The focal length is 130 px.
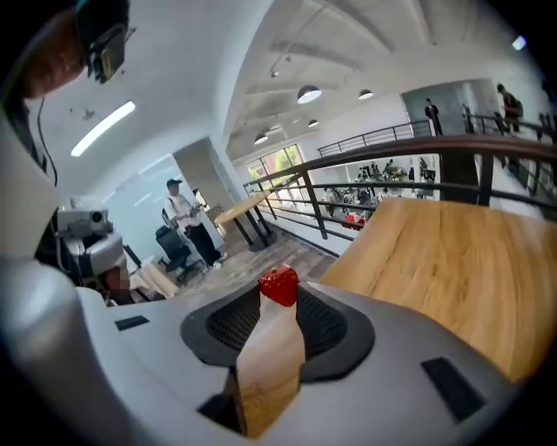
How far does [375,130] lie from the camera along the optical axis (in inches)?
141.88

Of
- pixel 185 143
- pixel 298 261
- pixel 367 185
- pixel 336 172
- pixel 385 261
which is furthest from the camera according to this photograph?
pixel 336 172

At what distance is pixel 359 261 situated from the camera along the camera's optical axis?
34.0 cm

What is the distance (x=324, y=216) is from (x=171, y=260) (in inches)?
117.05

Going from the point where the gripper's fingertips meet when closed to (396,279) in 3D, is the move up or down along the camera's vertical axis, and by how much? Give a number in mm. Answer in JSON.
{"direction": "down", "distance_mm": 86}

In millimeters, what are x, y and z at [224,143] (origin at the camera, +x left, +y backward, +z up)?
(1163, -2427, 1645)

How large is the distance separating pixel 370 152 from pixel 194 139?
2.80m

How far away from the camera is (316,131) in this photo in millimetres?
5782

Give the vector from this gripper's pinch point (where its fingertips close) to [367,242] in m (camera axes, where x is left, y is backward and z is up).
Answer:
(-0.293, -0.274, -0.015)

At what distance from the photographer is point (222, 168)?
2562mm

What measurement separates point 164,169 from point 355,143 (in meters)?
6.36

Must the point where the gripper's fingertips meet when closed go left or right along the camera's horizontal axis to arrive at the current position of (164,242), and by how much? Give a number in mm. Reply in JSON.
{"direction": "left", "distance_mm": 2255}

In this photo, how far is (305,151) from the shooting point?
251.96 inches

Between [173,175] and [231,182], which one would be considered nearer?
[173,175]

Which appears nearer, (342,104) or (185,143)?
(185,143)

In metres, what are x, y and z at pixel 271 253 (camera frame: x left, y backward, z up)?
(0.115, -1.785, -0.434)

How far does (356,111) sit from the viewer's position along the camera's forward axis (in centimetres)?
372.7

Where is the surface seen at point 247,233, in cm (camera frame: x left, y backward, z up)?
(68.4, -278.4, -24.7)

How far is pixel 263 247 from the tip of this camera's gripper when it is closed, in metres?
1.93

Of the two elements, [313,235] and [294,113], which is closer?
[313,235]

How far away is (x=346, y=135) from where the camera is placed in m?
4.67

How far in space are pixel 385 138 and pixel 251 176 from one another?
18.164 ft

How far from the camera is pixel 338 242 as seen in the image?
50.08 inches

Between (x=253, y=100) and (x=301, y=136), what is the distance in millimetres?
3308

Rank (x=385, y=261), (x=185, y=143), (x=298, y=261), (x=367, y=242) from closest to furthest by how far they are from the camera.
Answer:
(x=385, y=261), (x=367, y=242), (x=298, y=261), (x=185, y=143)

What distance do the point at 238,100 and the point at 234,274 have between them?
226.1 centimetres

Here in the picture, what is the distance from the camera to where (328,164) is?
0.83m
